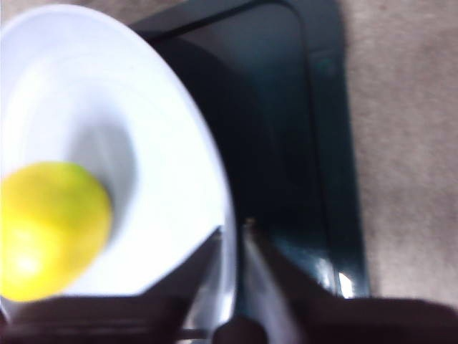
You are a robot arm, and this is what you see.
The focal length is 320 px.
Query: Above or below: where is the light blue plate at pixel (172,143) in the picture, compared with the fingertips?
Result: above
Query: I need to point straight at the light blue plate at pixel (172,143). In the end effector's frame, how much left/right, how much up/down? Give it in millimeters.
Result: 30 mm to the left, 29 mm up
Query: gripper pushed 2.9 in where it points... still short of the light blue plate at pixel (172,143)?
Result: no
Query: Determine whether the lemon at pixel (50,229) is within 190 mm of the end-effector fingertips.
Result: yes
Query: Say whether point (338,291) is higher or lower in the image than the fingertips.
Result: lower
